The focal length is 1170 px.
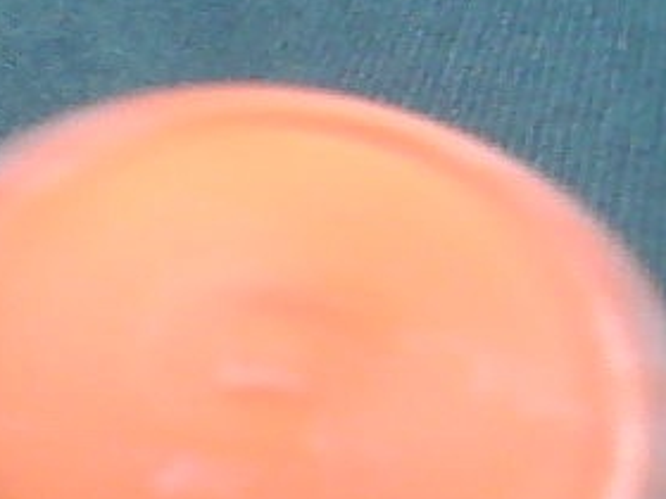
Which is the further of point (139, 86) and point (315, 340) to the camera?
point (139, 86)

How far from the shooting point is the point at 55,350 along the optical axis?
7.5cm

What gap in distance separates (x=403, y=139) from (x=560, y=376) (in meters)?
0.021

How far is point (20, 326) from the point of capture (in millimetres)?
76

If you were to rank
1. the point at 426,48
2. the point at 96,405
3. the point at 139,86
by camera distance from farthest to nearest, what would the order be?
the point at 426,48
the point at 139,86
the point at 96,405

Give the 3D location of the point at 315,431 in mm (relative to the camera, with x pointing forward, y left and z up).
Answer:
(74, 1, -11)

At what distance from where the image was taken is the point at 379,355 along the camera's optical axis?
0.253 feet

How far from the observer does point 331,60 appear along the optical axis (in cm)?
20.6

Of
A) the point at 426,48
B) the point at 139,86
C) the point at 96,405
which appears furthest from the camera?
the point at 426,48

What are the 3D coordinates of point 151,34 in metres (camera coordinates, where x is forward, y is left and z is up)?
(0.201, 0.031, 0.037)

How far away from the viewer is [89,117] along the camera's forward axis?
0.185 metres

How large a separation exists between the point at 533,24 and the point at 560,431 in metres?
0.159

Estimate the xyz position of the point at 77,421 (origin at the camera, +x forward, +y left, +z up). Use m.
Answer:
(0.072, 0.016, -0.011)

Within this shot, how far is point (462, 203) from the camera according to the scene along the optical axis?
0.086 metres

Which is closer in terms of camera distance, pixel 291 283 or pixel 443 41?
pixel 291 283

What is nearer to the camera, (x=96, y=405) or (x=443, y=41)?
(x=96, y=405)

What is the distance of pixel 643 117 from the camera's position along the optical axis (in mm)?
212

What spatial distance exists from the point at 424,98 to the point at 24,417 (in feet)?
0.462

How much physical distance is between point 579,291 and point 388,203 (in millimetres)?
14

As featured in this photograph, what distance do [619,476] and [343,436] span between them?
16mm

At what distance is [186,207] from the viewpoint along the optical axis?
83mm

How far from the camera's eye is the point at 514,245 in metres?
0.084

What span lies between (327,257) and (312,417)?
0.012 metres
